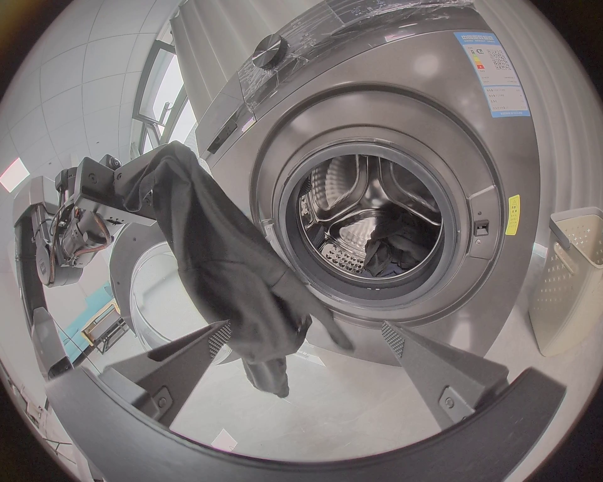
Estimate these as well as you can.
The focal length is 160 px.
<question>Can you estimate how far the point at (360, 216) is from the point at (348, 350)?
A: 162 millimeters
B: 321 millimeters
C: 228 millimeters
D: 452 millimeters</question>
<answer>D</answer>
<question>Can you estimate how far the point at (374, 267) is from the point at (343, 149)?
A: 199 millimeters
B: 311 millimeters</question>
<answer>B</answer>
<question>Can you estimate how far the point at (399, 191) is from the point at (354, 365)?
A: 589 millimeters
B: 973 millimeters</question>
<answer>A</answer>
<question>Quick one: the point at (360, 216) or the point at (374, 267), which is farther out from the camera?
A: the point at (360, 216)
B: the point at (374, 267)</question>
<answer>A</answer>
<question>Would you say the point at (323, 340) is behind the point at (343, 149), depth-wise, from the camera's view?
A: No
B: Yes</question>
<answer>B</answer>
